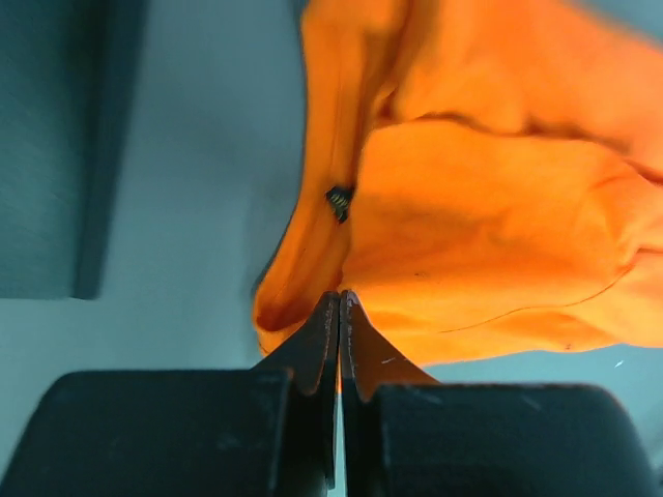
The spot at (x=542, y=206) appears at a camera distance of 0.203 meters.
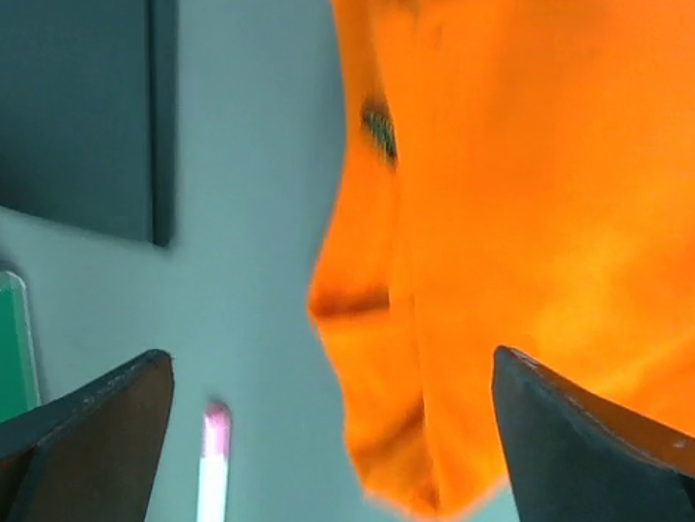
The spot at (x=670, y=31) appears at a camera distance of 0.151 meters.
